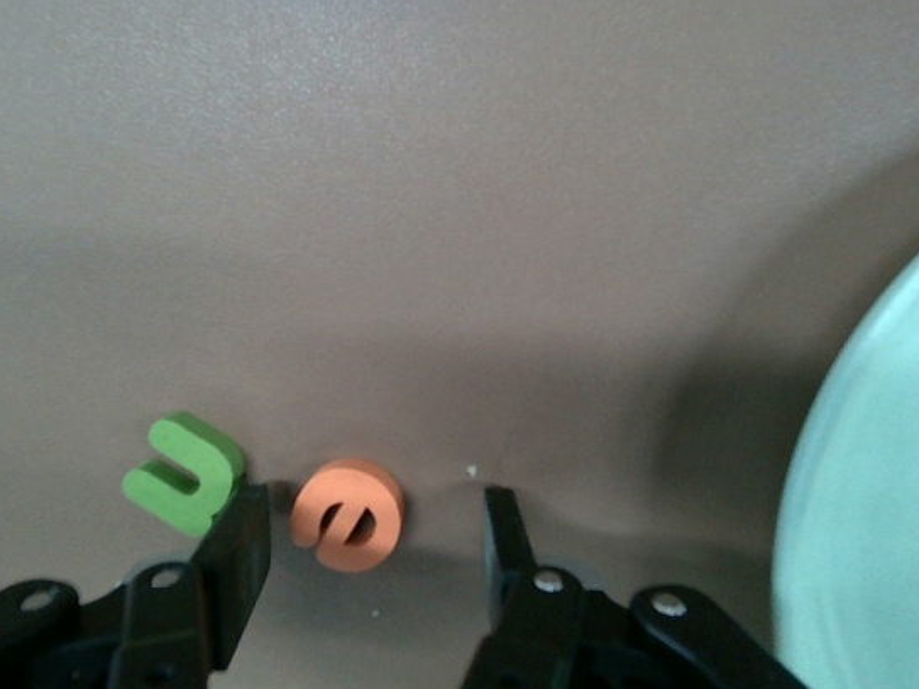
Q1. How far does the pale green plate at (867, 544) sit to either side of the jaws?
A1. 10.8 cm to the right

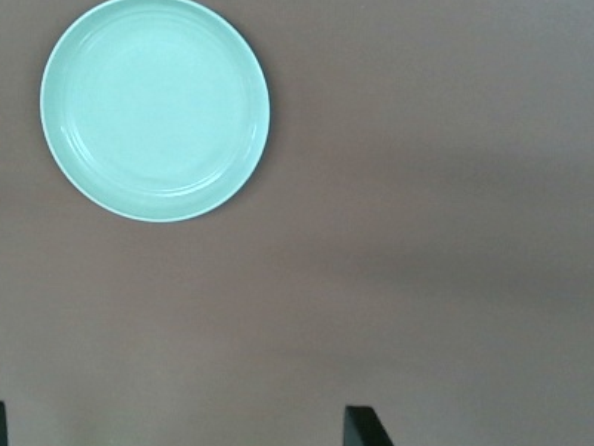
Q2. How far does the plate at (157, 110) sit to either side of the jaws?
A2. 4.0 cm to the left

